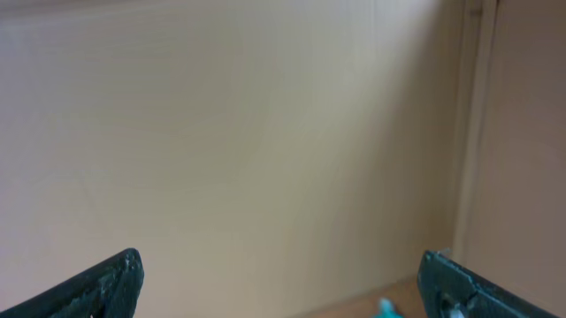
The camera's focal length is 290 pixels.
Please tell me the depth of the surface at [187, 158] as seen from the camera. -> 51.2 centimetres.
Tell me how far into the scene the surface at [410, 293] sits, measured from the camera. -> 74.0 centimetres.
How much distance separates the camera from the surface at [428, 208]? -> 69.8 centimetres.
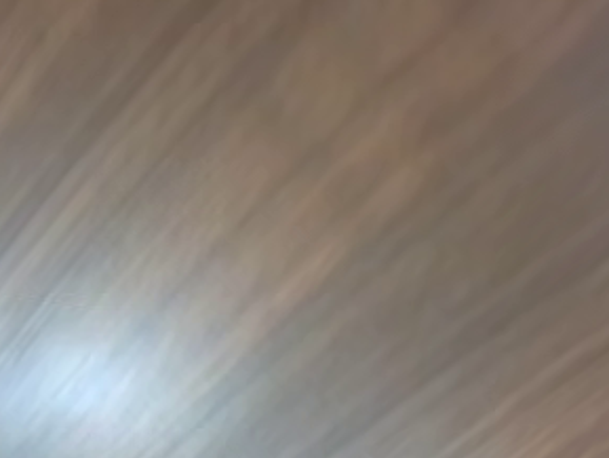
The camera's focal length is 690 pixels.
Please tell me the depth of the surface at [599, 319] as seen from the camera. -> 37.0 centimetres.
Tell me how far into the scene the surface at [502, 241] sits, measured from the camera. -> 37.3 centimetres.
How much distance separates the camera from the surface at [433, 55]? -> 36.8 centimetres.
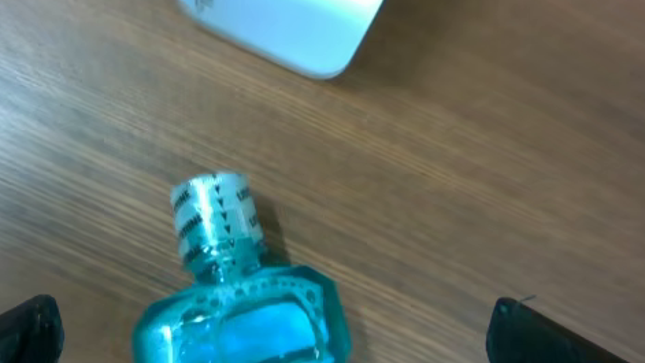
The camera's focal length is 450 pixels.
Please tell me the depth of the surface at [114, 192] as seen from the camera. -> 18.5 centimetres.
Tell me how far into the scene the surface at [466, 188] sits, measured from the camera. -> 22.3 centimetres.
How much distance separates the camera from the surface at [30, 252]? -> 17.2 centimetres.
